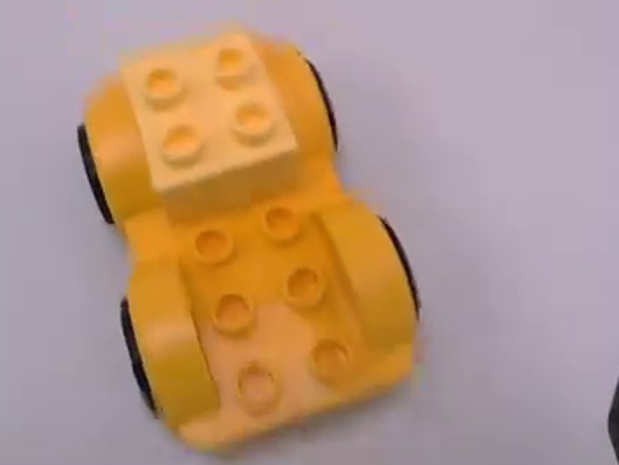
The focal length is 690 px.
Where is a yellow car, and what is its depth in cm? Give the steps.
Position in the image: (270, 306)
Endpoints: (174, 45), (305, 414)
Apparent span = √((305 - 174)² + (414 - 45)²) = 392 px
True span ≈ 8.4 cm
Distance = focal length × true span / apparent span = 690 × 8.4 / 392 = 14.8 cm
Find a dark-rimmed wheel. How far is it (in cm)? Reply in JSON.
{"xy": [84, 140], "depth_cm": 16.2}
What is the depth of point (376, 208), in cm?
17.9
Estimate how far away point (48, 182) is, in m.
0.186
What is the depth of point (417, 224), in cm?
17.6
